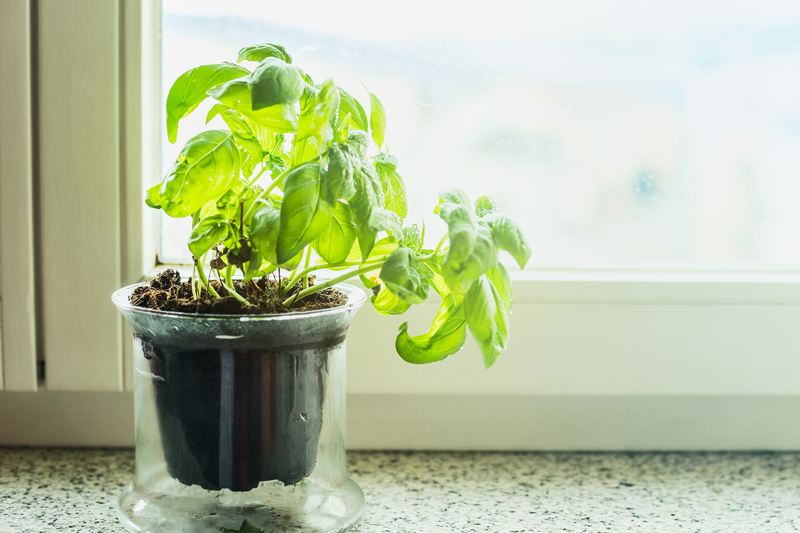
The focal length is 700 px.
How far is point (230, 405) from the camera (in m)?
0.546
